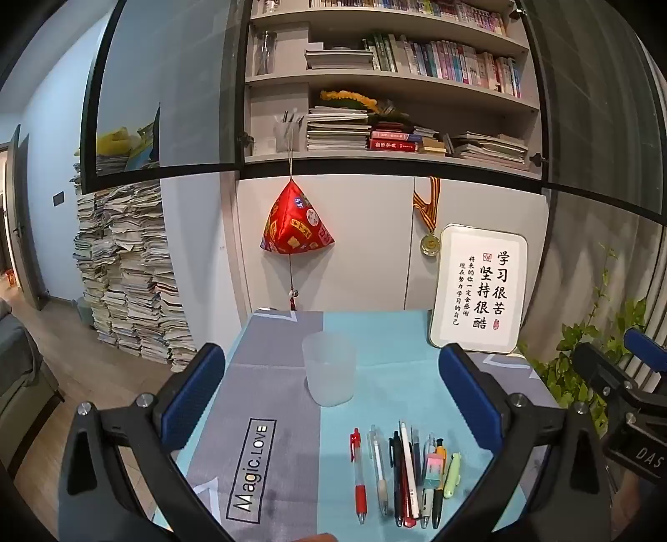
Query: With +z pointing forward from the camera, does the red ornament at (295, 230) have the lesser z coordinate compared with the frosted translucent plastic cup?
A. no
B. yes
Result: A. no
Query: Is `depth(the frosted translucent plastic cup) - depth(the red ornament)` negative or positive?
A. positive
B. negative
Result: B. negative
